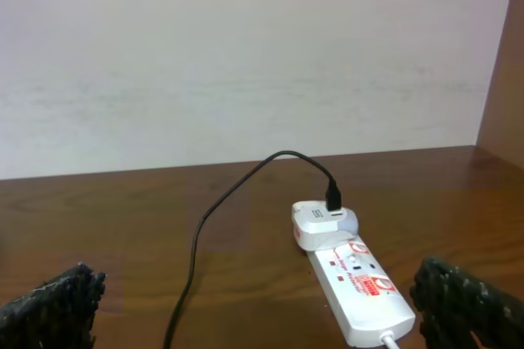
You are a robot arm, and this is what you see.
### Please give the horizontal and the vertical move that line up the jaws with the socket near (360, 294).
right 105 mm, down 152 mm

